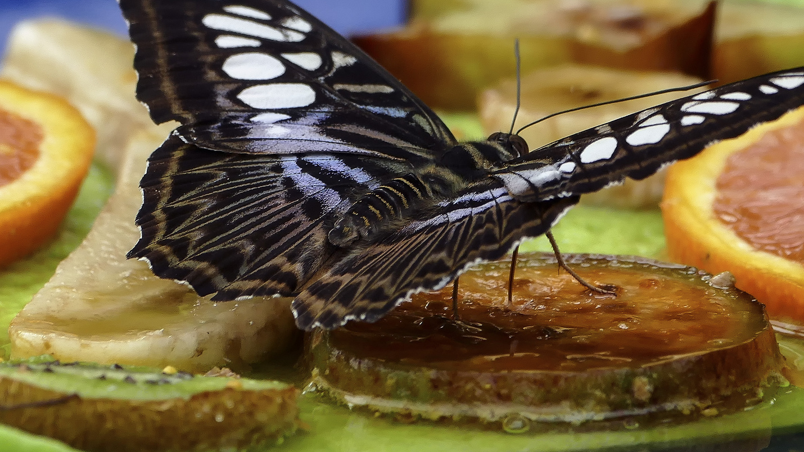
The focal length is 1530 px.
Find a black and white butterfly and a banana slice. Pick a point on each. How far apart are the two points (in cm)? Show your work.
Black and white butterfly: pixel (355, 152), depth ≈ 17.0 cm
Banana slice: pixel (140, 301), depth ≈ 16.5 cm
Difference in the image plane ≈ 2.8 cm
Depth difference = 17.0 - 16.5 = 0.5 cm
Straight-line distance = sqrt(difference in the image plane^2 + depth difference^2) = sqrt(2.8^2 + 0.5^2) = 2.8 cm
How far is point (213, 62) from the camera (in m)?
0.17
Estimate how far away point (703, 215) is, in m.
0.18
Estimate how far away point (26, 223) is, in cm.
18.4
